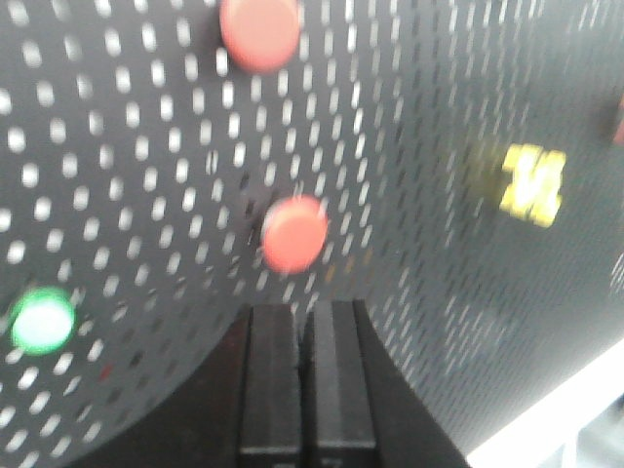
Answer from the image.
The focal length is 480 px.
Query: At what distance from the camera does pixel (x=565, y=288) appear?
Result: 0.488 m.
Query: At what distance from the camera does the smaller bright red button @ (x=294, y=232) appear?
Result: 0.258 m.
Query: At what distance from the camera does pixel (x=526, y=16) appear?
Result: 0.338 m.
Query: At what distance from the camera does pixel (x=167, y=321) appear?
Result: 0.259 m.
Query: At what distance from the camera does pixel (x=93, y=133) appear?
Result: 0.213 m.
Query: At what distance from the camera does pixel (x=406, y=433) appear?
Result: 0.070 m.
